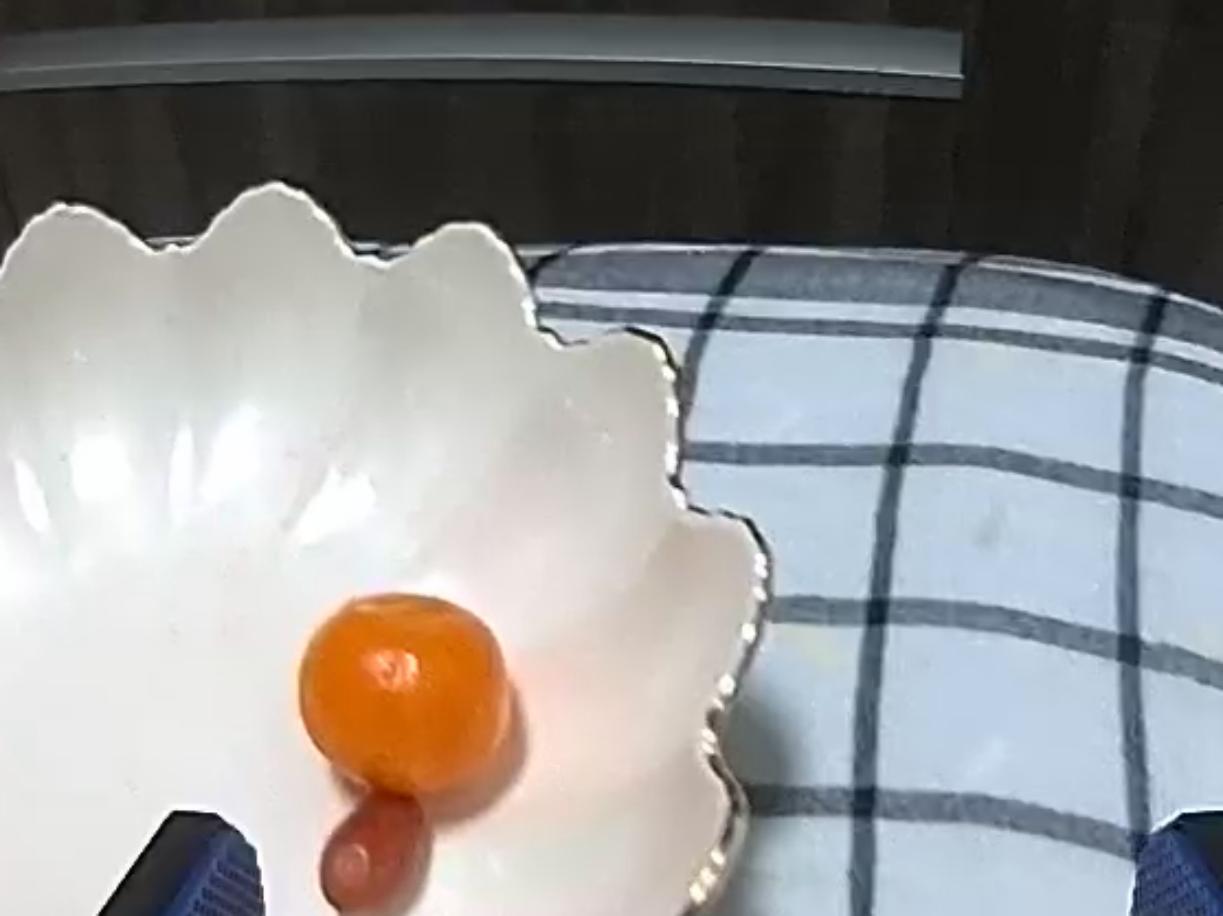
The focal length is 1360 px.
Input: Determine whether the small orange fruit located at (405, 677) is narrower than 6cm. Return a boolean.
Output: True
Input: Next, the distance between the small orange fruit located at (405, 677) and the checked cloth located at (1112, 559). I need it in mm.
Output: Around 177mm, point to point.
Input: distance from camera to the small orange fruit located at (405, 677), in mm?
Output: I'd say 262mm.
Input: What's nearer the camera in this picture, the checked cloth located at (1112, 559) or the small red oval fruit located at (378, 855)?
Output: It's the small red oval fruit.
